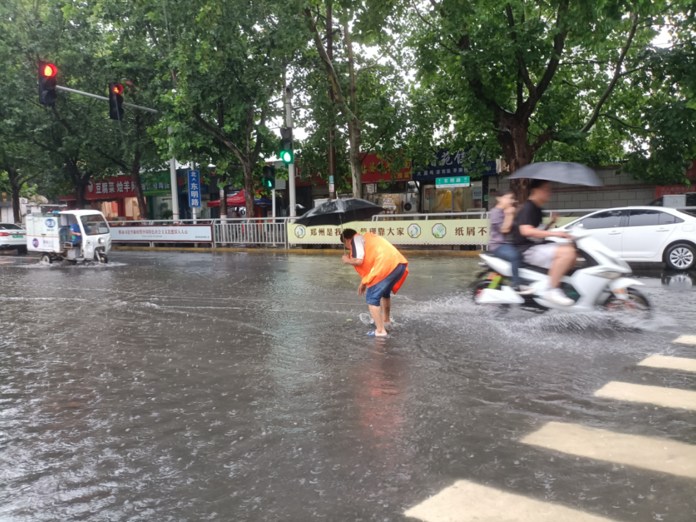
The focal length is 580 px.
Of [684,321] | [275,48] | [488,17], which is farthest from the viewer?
[275,48]

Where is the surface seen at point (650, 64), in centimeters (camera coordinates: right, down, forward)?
(879, -571, 1678)

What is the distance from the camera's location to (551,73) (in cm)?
1657

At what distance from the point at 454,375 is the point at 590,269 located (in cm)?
267

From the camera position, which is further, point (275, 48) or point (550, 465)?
point (275, 48)

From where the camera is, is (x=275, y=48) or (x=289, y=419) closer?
(x=289, y=419)

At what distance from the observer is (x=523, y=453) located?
359 cm

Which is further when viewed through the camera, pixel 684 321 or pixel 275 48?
pixel 275 48

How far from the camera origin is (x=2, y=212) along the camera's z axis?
57.9 metres

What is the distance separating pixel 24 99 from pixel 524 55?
77.3ft

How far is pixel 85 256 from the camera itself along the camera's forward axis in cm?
1858

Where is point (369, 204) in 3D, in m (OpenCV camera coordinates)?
(0.28, -0.73, 7.45)

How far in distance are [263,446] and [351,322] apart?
4.23 meters

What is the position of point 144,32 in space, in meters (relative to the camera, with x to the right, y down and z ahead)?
(-8.34, -9.36, 23.68)

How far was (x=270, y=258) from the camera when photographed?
63.8 feet

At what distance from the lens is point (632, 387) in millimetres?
4784

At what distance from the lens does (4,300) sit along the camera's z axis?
11.2 meters

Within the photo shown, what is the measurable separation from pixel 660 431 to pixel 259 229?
68.3 ft

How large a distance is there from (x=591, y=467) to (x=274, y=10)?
16202 mm

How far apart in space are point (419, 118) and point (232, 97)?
7.87 meters

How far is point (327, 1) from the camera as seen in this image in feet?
37.9

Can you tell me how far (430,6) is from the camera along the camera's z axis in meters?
18.4

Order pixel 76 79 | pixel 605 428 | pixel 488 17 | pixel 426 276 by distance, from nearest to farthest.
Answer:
1. pixel 605 428
2. pixel 426 276
3. pixel 488 17
4. pixel 76 79
